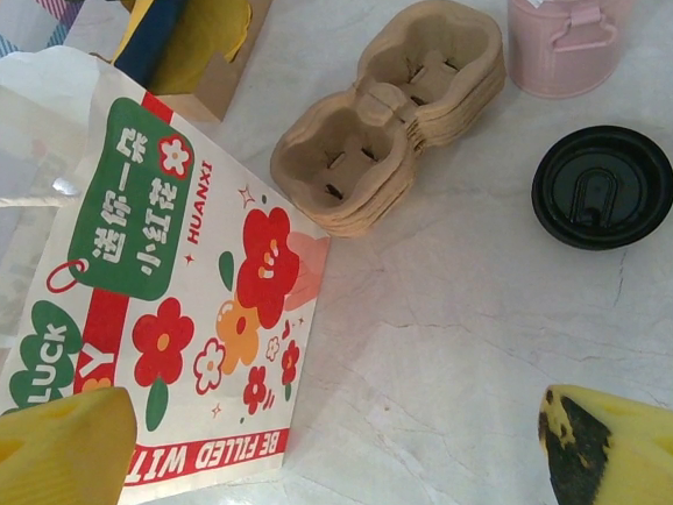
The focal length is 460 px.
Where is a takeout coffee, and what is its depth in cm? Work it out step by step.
Location: (603, 186)
Edges: (603, 126), (603, 249)
Size in the image = 249 − 126 = 123 px
Physical size ≈ 9.0 cm
Depth = focal length × physical size ÷ size in the image = 460 × 9.0 ÷ 123 = 33.7 cm
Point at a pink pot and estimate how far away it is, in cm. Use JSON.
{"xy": [567, 38], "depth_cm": 34.1}
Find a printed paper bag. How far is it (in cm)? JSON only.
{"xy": [136, 271], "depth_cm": 22.6}
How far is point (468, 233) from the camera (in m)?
0.397
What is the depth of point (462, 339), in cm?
36.9
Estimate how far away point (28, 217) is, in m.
0.286
